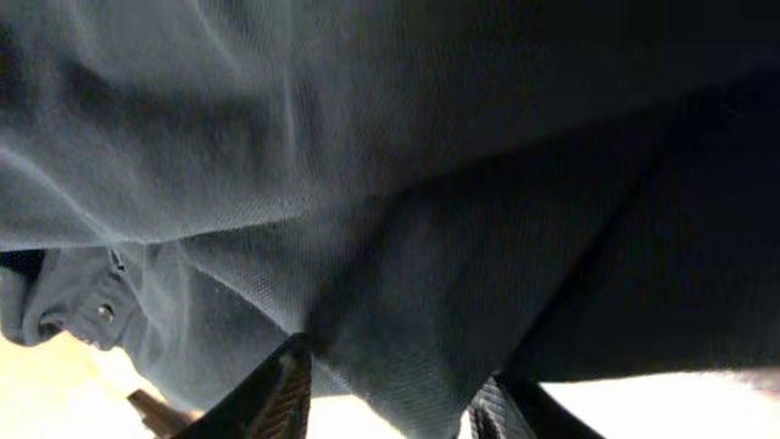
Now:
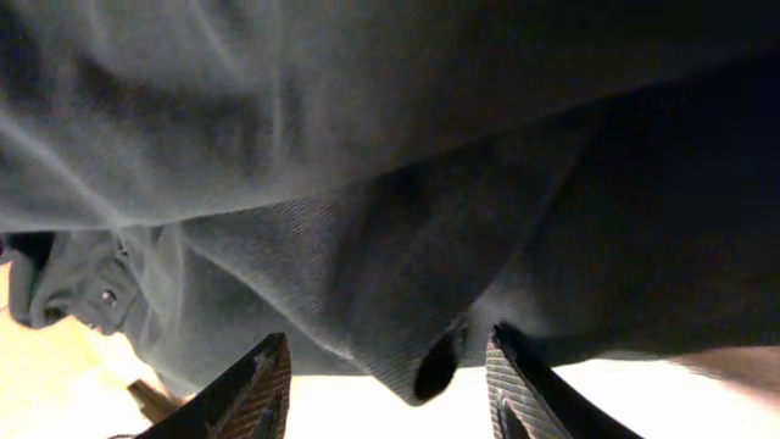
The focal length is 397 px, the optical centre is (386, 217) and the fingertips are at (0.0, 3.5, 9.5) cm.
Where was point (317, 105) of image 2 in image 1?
[337, 107]
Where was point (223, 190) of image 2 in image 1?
[230, 204]
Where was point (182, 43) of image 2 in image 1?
[177, 41]
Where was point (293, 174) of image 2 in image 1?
[310, 185]
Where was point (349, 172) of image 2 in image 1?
[375, 181]
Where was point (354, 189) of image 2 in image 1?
[370, 204]
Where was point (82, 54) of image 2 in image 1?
[67, 58]
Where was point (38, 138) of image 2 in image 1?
[21, 151]
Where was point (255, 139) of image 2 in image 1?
[264, 147]
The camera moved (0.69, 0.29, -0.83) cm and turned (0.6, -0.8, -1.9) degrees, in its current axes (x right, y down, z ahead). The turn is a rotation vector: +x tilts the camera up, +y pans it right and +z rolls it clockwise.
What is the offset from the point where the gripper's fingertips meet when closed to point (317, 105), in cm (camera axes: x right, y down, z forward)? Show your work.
Same point in image 1: (337, 107)
Lens distortion: small
Without the rotation = (337, 107) rotated by (-0.6, 0.8, 1.9) degrees = (346, 110)
Disparity in x = 346 - 317 = 29 px
Pixels from centre = 346 - 386 = -40 px
Depth = (focal length * move right - pixels from centre * move ahead) / disparity = (397 * 0.69 - (-40) * (-0.83)) / 29 = (273.93 - 33.2) / 29 = 240.73 / 29 = 8.3 cm
Right of the camera = (x - centre x) * depth / focal length = (317 - 386) * 8.3 / 397 = -1.4 cm
Down from the camera = (y - centre y) * depth / focal length = (105 - 217) * 8.3 / 397 = -2.3 cm
Offset = (right, down, depth) - fingertips = (-1.4, -2.3, 8.3) - (0.0, 3.5, 9.5) = (-1.4, -5.8, -1.2) cm
Between the fingers? no
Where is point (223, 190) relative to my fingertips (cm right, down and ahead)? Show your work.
Same point in image 1: (230, 204)
Lens distortion: small
Without the rotation = (230, 204) rotated by (-0.6, 0.8, 1.9) degrees = (237, 203)
Disparity in x = 237 - 223 = 14 px
Pixels from centre = 237 - 386 = -149 px
Depth = (focal length * move right - pixels from centre * move ahead) / disparity = (397 * 0.69 - (-149) * (-0.83)) / 14 = (273.93 - 123.67) / 14 = 150.26 / 14 = 10.7 cm
Right of the camera = (x - centre x) * depth / focal length = (223 - 386) * 10.7 / 397 = -4.4 cm
Down from the camera = (y - centre y) * depth / focal length = (190 - 217) * 10.7 / 397 = -0.7 cm
Offset = (right, down, depth) - fingertips = (-4.4, -0.7, 10.7) - (0.0, 3.5, 9.5) = (-4.4, -4.2, 1.2) cm
Between the fingers? no
